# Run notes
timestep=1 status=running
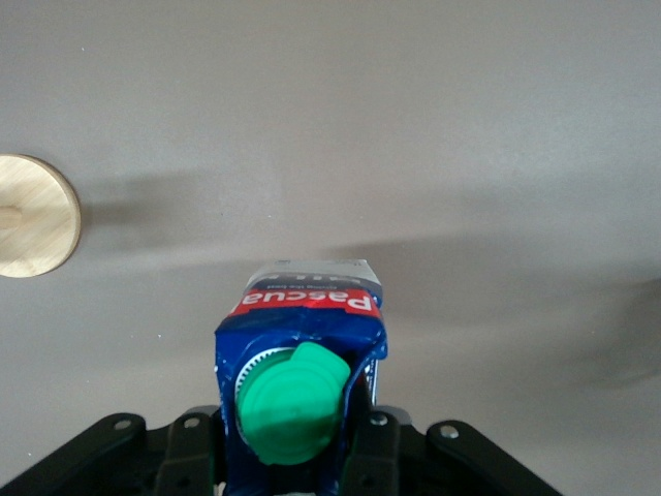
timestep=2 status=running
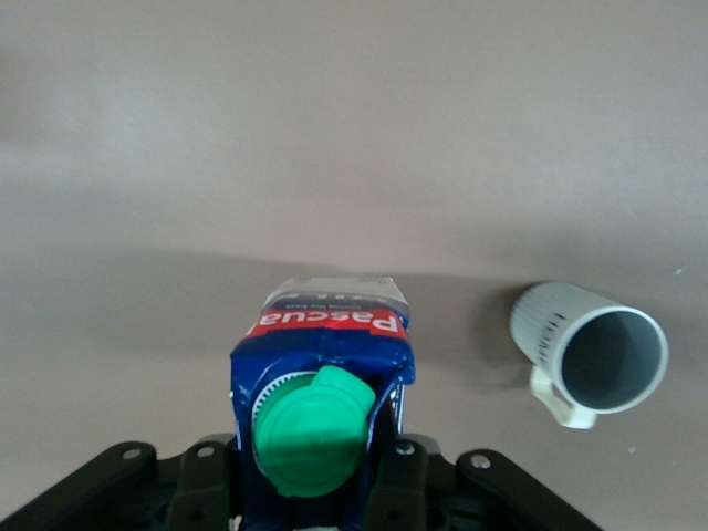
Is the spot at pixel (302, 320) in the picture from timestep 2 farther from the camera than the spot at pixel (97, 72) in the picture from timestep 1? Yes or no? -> No
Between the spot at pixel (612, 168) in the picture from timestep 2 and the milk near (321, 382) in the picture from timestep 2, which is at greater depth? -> The spot at pixel (612, 168) in the picture from timestep 2
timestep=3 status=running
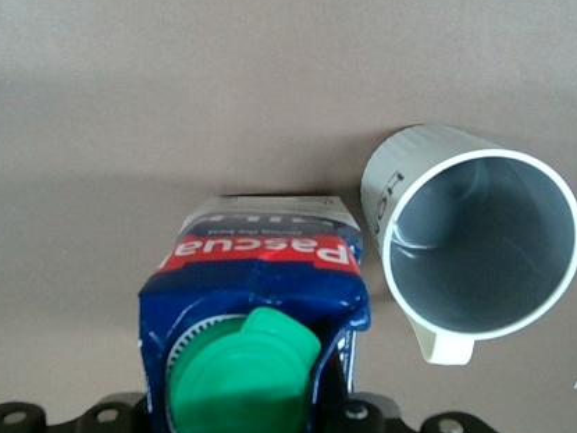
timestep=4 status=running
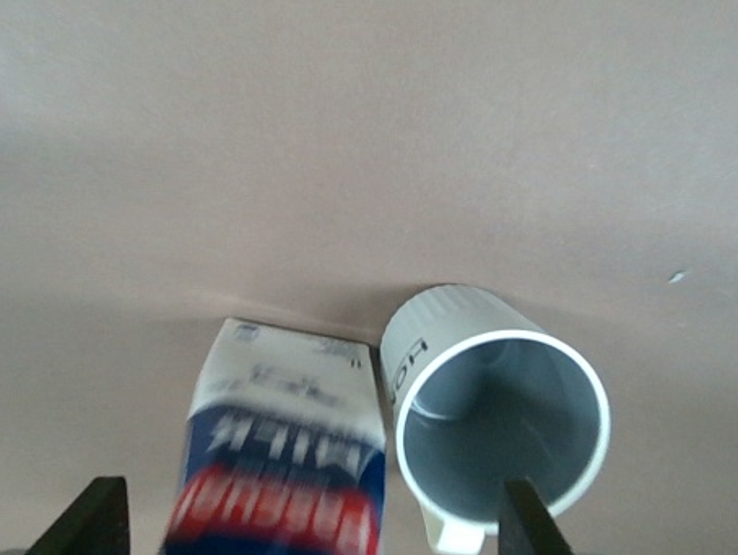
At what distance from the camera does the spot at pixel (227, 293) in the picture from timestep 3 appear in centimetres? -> Around 11.9 cm
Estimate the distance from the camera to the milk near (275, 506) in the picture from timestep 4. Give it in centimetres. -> Around 18.3 cm
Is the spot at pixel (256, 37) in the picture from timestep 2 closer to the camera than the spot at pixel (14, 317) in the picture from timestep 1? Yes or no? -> Yes
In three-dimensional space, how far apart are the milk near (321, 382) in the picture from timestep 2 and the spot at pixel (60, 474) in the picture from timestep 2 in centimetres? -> Around 45.4 cm
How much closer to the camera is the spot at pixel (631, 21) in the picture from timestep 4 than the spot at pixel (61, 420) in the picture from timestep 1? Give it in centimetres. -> 13.6 cm
